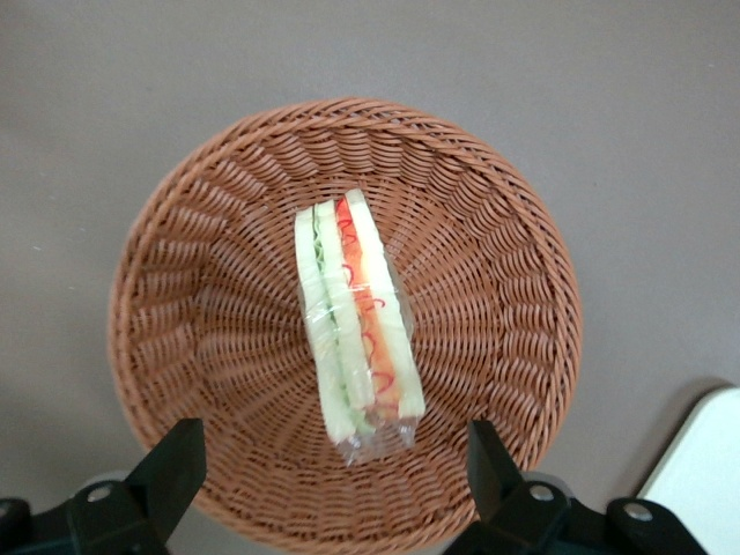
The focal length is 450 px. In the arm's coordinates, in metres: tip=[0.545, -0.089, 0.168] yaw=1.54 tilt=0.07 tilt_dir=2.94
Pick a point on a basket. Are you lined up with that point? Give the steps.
Basket: at (496, 266)
Going straight down, the gripper lands at: (345, 386)
Error right in the image ≈ 0.101 m
Error up in the image ≈ 0.049 m
Image right, in the arm's axes = (cos(yaw), sin(yaw)) = (cos(1.54), sin(1.54)) = (0.031, 1.000)
Image up, in the arm's axes = (-sin(yaw), cos(yaw)) = (-1.000, 0.031)
Move = error right * image right + error up * image up = 0.101 * (0.031, 1.000) + 0.049 * (-1.000, 0.031) = (-0.046, 0.103) m
Target = tip + move = (0.545, -0.089) + (-0.046, 0.103) = (0.499, 0.014) m
Length of the move = sqrt((-0.046)^2 + 0.103^2) = 0.113 m
Lined up (within 0.02 m)? 0.113 >= 0.02, so no
